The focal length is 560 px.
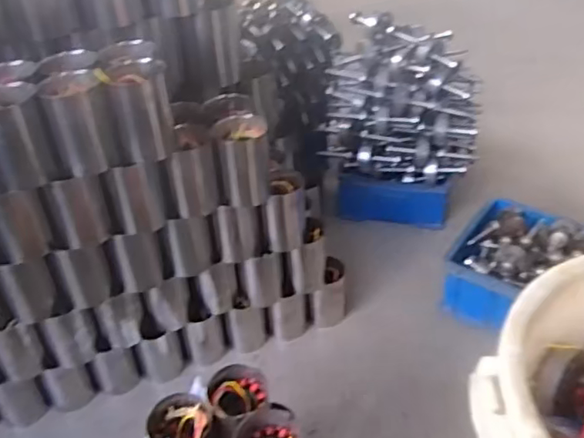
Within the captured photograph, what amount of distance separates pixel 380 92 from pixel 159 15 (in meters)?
0.52

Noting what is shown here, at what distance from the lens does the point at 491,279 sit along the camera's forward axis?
1.15m

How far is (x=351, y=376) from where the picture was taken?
3.759 feet

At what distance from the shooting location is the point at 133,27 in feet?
3.37

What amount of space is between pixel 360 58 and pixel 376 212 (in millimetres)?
396

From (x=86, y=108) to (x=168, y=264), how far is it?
33.0cm

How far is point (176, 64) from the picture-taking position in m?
1.09

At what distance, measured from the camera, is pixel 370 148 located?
134.2 centimetres

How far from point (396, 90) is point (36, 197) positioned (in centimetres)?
80.8

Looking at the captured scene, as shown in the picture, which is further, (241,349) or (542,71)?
(542,71)

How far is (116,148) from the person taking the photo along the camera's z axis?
0.83m

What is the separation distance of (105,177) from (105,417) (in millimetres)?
554

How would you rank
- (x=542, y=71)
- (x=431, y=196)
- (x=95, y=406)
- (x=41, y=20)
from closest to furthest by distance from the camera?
(x=41, y=20), (x=95, y=406), (x=431, y=196), (x=542, y=71)

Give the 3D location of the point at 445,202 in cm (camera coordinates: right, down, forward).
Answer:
(38.8, -4.7, 143.4)

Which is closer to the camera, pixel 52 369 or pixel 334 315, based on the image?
pixel 52 369

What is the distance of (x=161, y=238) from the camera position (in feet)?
3.16

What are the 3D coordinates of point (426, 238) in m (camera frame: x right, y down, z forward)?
(0.341, 0.045, 1.449)

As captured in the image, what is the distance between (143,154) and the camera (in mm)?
848

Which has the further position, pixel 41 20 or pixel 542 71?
pixel 542 71

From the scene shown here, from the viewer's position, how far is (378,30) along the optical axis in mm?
1308

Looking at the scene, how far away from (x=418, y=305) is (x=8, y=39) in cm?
98.1

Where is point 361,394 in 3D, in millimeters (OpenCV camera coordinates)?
(133, 334, 1108)

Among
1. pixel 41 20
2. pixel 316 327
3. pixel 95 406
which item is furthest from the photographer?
pixel 316 327
